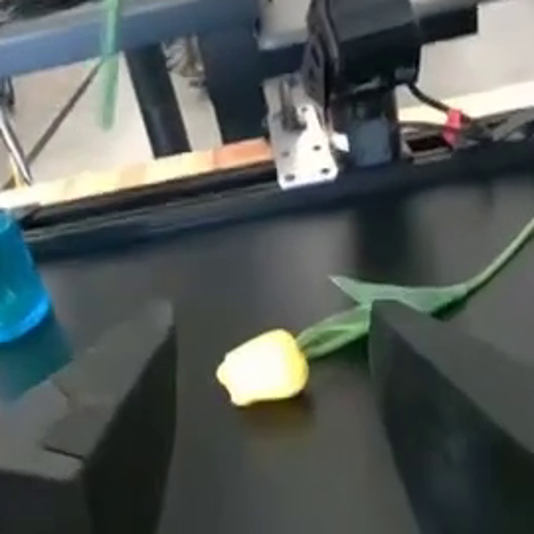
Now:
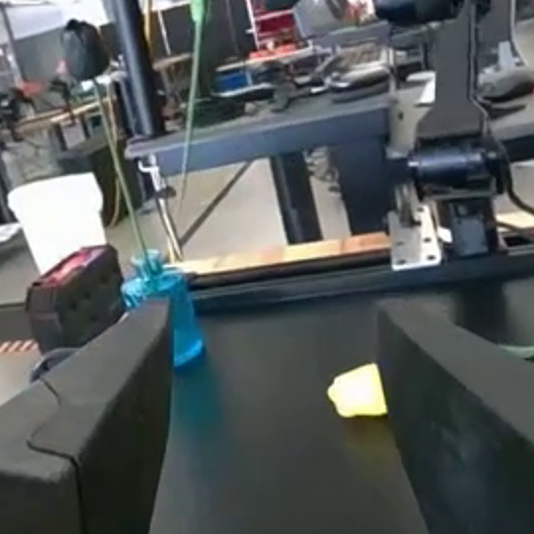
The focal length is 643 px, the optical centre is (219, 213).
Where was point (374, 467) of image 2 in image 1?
[287, 476]
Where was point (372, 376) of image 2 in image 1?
[274, 346]
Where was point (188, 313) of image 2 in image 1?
[25, 266]
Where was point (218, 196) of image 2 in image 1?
[72, 99]
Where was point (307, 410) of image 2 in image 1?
[190, 391]
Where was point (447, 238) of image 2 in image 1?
[344, 145]
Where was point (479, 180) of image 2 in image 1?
[383, 73]
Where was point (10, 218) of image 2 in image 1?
out of view
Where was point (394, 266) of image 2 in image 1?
[282, 183]
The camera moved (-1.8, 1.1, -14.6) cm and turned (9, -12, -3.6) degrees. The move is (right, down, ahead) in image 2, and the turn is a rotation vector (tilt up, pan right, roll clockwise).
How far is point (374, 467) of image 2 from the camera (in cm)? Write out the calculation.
In image 1: (287, 476)
Lens distortion: small
Corrected for the turn = (287, 476) rotated by (-9, 12, 3.6) degrees = (418, 628)
Shift in y = 628 - 467 = 161 px
Pixels from centre = 628 - 213 = 415 px
Depth = (focal length * move down - pixels from centre * move ahead) / shift = (643 * 1.1 - 415 * (-14.6)) / 161 = (707.3 - (-6059)) / 161 = 6766.3 / 161 = 42.0 cm
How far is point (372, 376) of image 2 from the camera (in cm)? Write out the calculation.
In image 1: (274, 346)
Lens distortion: small
Corrected for the turn = (274, 346) rotated by (-9, 12, 3.6) degrees = (408, 472)
Shift in y = 472 - 376 = 96 px
Pixels from centre = 472 - 213 = 259 px
Depth = (focal length * move down - pixels from centre * move ahead) / shift = (643 * 1.1 - 259 * (-14.6)) / 96 = (707.3 - (-3781.4)) / 96 = 4488.7 / 96 = 46.8 cm
